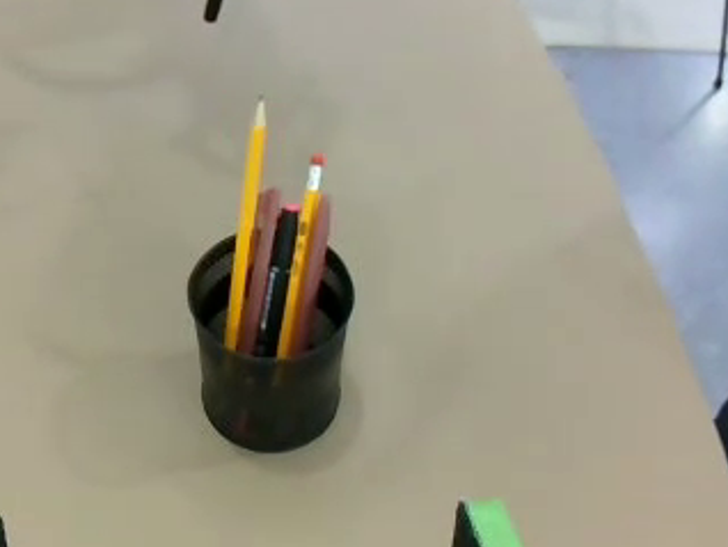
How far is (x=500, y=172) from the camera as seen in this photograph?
621 millimetres

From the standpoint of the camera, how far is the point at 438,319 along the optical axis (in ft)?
1.736

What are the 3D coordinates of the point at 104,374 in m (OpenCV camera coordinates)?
(-0.156, 0.061, 0.481)

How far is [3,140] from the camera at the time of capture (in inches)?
23.55

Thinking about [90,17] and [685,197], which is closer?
[90,17]

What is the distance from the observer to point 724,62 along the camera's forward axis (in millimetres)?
2402

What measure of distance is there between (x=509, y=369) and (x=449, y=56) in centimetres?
31.6

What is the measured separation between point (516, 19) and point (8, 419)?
569 millimetres

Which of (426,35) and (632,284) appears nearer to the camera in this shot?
(632,284)

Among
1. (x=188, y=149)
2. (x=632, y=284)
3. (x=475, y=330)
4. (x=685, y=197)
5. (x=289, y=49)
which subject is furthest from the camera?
(x=685, y=197)

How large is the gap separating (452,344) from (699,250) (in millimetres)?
1621

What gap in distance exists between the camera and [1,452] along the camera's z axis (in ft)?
1.441

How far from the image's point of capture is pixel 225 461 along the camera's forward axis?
0.454 metres

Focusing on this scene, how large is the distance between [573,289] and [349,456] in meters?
0.199

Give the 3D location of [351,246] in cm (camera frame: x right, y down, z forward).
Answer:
(-0.8, -1.8, 56.1)

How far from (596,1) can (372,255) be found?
2.364 m

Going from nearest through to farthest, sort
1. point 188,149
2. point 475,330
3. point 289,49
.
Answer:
point 475,330 → point 188,149 → point 289,49

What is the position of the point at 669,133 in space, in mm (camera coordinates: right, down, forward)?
(864, -386, 2208)

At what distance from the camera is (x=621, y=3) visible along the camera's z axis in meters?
2.610

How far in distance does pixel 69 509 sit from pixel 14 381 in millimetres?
94

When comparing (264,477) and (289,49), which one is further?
(289,49)

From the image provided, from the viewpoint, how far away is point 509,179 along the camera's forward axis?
24.28 inches

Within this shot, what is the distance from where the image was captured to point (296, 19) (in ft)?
2.368
